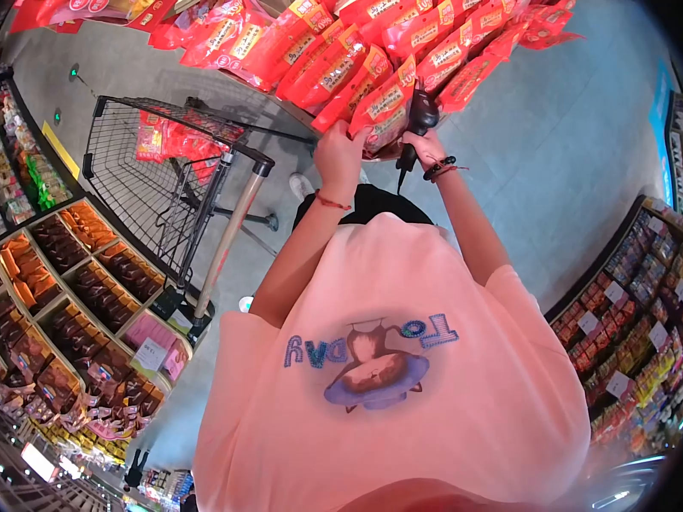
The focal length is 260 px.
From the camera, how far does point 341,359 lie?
0.213m

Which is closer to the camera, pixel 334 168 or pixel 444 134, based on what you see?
pixel 334 168

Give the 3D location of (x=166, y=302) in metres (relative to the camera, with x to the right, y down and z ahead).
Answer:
(-1.101, 0.299, 1.374)

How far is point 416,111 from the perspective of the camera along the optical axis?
40.1cm

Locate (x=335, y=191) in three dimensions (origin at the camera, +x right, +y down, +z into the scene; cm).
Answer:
(-0.8, -9.0, 36.3)

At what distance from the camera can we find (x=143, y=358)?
100.3cm

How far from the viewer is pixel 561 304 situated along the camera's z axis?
151.8cm

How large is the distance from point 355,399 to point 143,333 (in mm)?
1480

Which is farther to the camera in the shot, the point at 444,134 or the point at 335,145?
the point at 444,134

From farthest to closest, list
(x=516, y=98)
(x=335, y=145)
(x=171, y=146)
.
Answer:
(x=516, y=98), (x=171, y=146), (x=335, y=145)

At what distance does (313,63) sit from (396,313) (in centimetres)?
36.9

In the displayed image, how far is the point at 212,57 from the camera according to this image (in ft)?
1.100

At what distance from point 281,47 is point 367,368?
0.445 m

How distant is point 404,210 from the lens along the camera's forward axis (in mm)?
615

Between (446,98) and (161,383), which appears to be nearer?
(446,98)

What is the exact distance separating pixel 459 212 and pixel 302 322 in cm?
28.7

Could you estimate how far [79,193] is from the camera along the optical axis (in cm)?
134.6

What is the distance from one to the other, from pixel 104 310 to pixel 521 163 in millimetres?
2521

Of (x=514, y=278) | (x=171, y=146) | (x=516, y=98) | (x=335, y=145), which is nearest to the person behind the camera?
(x=514, y=278)

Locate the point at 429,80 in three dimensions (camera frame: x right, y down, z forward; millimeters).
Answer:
(159, -303, 365)

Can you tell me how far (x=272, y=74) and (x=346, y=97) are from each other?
132mm

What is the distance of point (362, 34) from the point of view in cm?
29.0

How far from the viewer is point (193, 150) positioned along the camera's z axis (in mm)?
795
